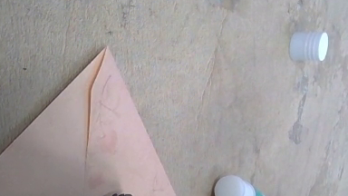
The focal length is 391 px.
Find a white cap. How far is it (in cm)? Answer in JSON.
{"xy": [310, 46], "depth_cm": 26.7}
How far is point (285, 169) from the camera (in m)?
0.313
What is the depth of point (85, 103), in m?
0.136
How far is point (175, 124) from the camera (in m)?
0.182
